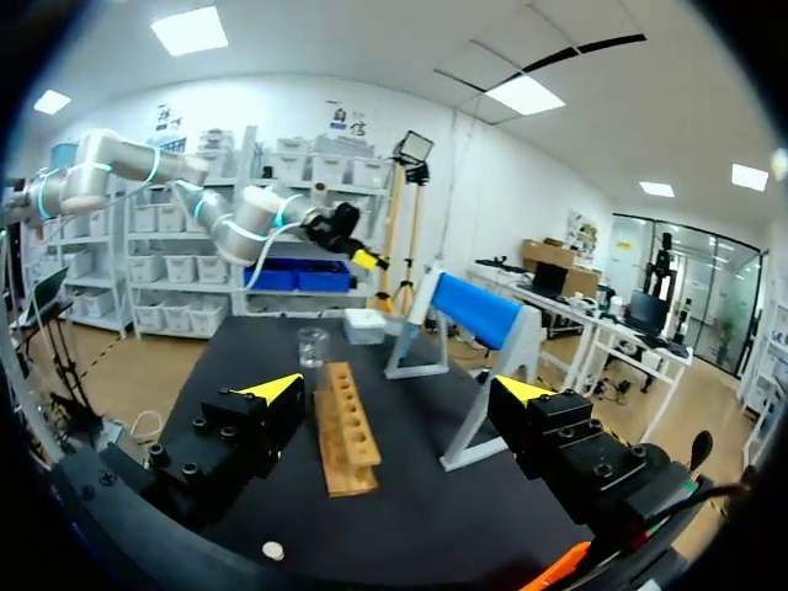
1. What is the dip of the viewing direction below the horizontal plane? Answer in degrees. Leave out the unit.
16
